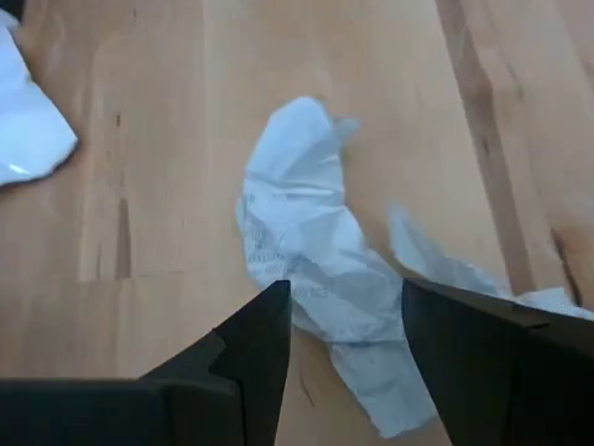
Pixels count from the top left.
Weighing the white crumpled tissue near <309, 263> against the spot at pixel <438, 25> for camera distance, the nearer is the white crumpled tissue near <309, 263>.
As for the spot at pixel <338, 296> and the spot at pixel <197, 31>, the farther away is the spot at pixel <197, 31>.
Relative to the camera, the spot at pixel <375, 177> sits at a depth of 0.133 metres.
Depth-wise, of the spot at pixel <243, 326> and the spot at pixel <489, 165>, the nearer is the spot at pixel <243, 326>.
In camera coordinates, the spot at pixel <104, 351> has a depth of 0.122 metres.
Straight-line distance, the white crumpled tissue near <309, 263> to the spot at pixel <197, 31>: 0.106 metres.
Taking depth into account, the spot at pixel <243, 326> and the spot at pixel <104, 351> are 0.068 metres apart.
